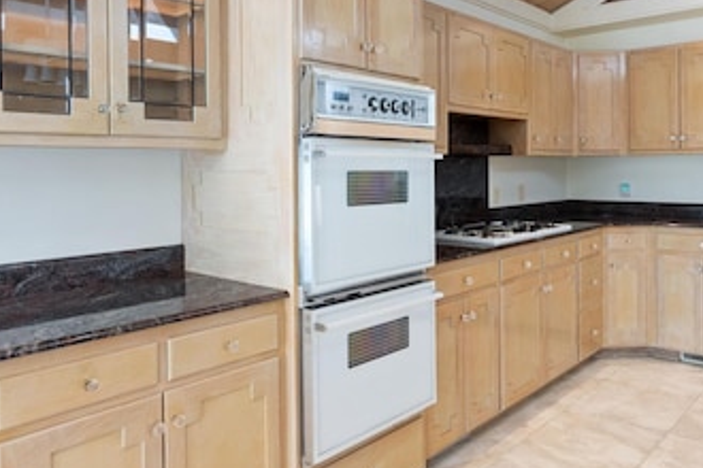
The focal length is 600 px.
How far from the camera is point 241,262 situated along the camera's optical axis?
2.28 metres

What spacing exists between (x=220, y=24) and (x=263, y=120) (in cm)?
44

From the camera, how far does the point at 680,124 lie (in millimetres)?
4216

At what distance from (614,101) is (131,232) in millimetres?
3683

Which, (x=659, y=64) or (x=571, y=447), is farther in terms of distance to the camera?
(x=659, y=64)

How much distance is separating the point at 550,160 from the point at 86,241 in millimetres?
3841

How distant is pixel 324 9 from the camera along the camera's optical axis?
2.12m

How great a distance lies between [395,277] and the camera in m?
2.47

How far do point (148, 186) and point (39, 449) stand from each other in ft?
3.62

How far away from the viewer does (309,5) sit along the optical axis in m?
2.06

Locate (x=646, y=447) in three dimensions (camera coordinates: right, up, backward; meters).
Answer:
(1.46, -1.04, -3.02)

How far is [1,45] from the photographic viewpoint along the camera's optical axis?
173 cm

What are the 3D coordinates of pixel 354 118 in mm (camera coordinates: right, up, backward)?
(13, 434, -2157)

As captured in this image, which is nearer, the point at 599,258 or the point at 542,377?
the point at 542,377

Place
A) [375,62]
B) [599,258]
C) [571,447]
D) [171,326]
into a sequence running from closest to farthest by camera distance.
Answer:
[171,326], [375,62], [571,447], [599,258]

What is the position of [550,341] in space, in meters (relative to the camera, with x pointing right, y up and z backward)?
(1.21, -0.63, -3.65)

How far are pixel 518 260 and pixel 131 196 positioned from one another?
6.66 ft

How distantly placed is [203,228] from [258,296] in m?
0.52

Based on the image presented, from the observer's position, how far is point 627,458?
292 centimetres

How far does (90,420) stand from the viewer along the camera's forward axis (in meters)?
1.67

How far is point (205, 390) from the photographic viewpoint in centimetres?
192

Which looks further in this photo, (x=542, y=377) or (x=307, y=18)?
(x=542, y=377)

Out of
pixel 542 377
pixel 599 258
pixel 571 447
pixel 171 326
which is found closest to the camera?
pixel 171 326
